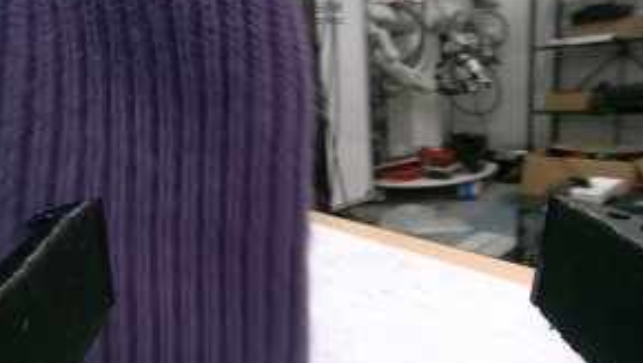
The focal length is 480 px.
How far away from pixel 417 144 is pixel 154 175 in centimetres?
305.4

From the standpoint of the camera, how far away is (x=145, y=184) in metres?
0.137

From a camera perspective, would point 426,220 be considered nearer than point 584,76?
Yes

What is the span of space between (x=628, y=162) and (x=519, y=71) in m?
1.055

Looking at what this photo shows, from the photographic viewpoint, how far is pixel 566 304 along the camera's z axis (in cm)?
9.5

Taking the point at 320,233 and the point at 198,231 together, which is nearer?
the point at 198,231

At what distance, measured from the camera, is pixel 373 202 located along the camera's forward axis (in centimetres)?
299.3

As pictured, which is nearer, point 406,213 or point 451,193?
point 406,213

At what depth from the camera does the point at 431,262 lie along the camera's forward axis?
0.519m

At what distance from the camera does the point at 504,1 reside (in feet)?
10.596

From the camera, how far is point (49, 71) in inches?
4.91

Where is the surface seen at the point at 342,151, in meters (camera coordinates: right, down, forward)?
(0.096, -0.144, 2.384)

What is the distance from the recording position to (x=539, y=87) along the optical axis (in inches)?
127.54

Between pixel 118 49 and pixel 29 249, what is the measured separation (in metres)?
0.081

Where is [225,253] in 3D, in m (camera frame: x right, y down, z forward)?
(-0.030, 0.023, 0.149)

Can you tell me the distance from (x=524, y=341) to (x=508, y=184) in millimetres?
3002

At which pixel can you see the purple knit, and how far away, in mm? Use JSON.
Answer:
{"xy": [78, 136], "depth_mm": 129}

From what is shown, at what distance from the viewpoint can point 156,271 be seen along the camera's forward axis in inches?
5.49
